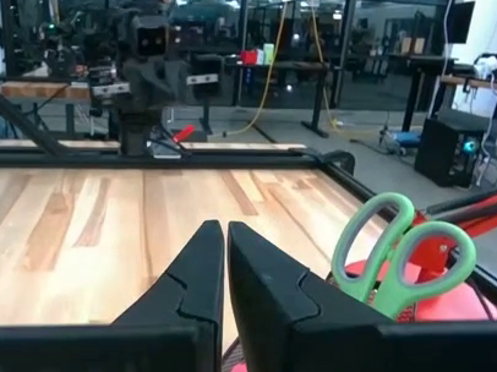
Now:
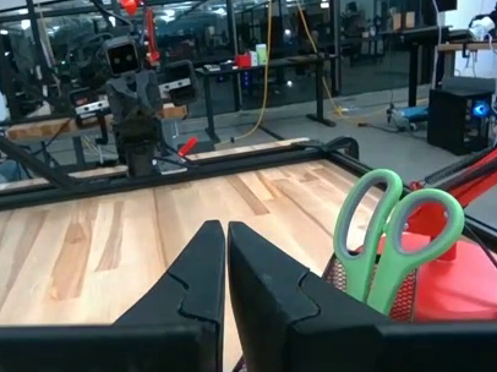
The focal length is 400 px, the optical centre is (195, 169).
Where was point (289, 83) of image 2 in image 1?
[289, 87]
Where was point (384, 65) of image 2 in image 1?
[386, 86]
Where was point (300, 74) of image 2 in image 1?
[303, 80]
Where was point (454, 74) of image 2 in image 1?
[452, 106]
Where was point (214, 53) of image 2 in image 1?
[220, 44]
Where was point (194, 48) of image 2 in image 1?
[201, 36]
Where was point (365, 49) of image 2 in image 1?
[369, 67]
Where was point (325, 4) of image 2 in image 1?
[337, 15]
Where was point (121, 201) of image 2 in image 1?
[109, 178]
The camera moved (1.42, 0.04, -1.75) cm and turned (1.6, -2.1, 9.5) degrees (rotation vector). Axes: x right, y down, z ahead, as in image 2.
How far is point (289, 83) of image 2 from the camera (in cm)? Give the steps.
Same point in image 1: (289, 87)
Lens distortion: small
Without the rotation = (289, 87) rotated by (-1.6, 2.1, -9.5) degrees = (290, 82)
Parallax in x = 290 - 289 = 1 px, too small to triangulate
Depth ≈ 470.9 cm
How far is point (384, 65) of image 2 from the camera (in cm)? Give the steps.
Same point in image 1: (386, 86)
Lens distortion: small
Without the rotation = (386, 86) rotated by (-1.6, 2.1, -9.5) degrees = (387, 64)
Parallax in x = 387 - 384 = 3 px, too small to triangulate
Depth ≈ 472.7 cm
